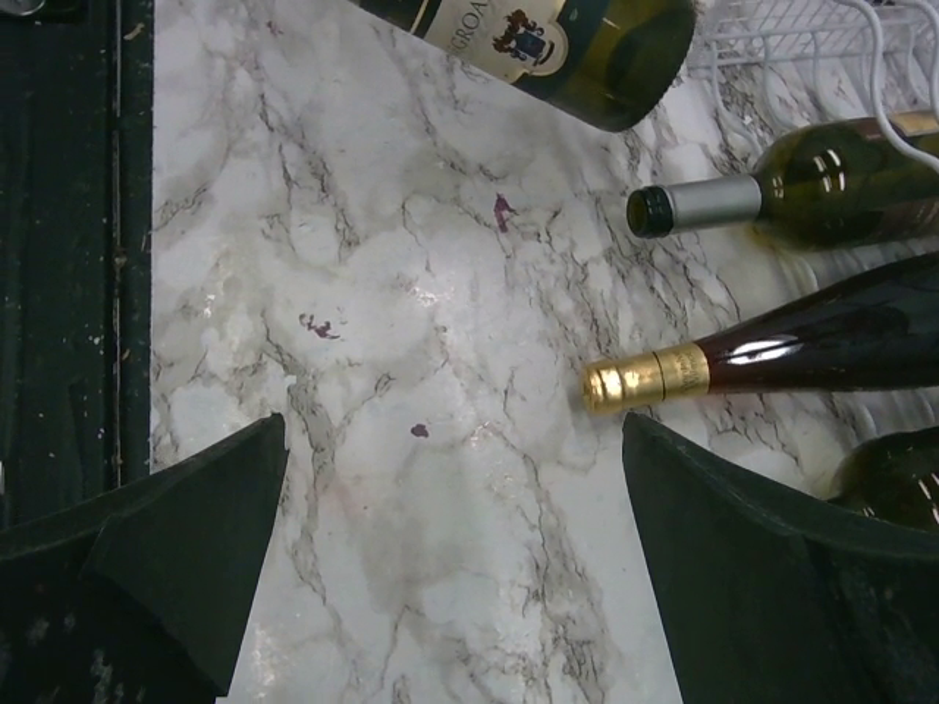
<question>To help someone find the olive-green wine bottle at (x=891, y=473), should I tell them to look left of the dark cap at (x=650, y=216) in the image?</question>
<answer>No</answer>
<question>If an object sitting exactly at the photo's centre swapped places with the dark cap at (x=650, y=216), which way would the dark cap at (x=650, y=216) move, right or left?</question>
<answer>Left</answer>
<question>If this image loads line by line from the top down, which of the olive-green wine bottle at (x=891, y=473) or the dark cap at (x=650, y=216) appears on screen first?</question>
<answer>The dark cap</answer>
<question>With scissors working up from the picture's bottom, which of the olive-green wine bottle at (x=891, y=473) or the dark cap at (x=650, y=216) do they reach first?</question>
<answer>The olive-green wine bottle</answer>
